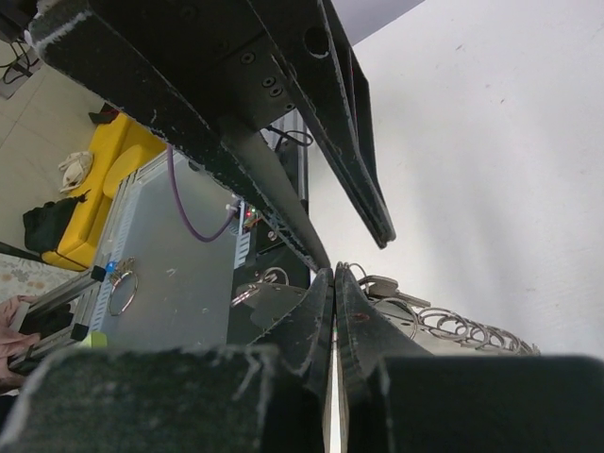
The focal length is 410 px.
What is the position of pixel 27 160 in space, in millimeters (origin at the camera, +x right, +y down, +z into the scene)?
(-1657, -398, 2622)

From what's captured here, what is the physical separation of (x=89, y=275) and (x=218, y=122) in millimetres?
825

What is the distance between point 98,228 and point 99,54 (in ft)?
8.116

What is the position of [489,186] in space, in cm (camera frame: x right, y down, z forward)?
(19.2, -4.1, 40.0)

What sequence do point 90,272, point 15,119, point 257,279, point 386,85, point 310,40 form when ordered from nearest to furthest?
point 310,40 < point 257,279 < point 386,85 < point 90,272 < point 15,119

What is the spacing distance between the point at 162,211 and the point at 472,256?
636mm

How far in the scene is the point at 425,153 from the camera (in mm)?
477

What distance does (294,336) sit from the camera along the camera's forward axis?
86 mm

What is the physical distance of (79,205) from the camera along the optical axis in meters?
2.476

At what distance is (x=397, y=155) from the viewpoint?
0.504m

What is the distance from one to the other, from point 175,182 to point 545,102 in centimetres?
66.9

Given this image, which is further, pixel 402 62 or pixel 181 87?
pixel 402 62

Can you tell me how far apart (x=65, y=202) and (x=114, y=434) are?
279.6 centimetres

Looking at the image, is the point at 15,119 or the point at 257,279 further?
the point at 15,119

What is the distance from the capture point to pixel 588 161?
34.7cm

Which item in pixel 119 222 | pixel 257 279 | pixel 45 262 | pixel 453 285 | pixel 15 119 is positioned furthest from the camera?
pixel 15 119

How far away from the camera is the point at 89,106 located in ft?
10.209

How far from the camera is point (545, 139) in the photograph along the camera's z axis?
385 millimetres

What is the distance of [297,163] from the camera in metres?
0.616

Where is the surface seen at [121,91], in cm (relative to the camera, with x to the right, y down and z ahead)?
(-5.5, -4.1, 13.0)

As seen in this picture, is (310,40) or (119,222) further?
(119,222)

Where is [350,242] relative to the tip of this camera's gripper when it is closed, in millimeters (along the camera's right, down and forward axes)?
(46, 0, 335)

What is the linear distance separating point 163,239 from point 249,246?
0.254 meters

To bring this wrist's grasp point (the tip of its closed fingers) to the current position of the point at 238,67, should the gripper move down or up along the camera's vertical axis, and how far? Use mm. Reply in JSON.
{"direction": "up", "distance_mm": 74}

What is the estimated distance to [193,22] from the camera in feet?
0.427

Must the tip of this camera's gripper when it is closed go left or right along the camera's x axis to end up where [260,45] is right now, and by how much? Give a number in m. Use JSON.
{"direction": "left", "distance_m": 0.027}

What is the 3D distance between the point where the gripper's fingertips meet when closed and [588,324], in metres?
0.254
